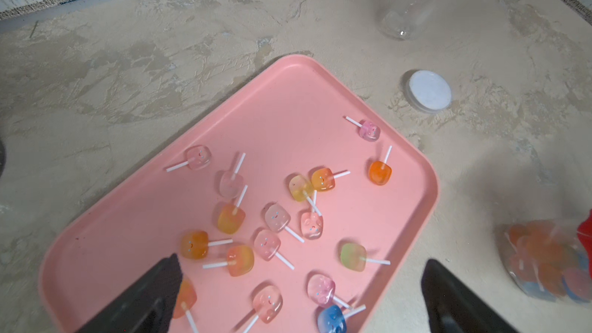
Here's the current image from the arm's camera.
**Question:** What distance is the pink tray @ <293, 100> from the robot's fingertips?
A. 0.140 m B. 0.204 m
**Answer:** B

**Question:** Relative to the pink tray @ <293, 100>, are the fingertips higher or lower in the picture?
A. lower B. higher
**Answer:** A

